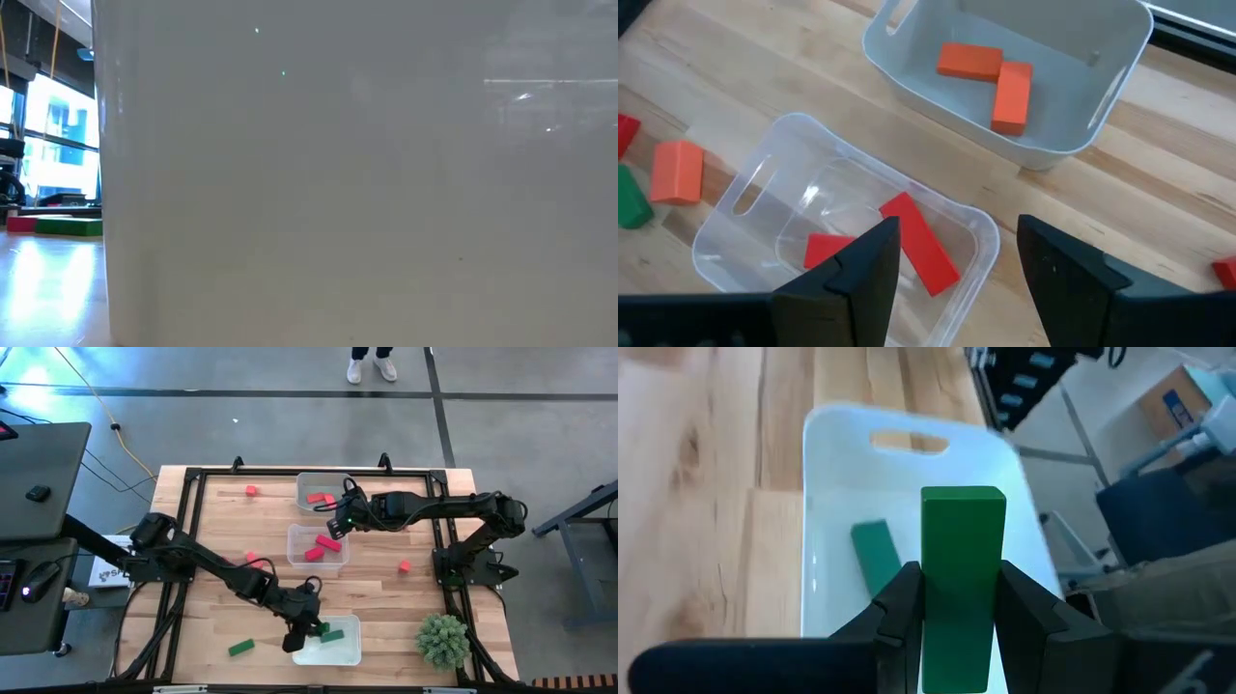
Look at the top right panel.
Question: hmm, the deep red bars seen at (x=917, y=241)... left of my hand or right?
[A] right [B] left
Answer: B

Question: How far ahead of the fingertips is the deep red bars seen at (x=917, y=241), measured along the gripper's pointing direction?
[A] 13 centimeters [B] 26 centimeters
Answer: A

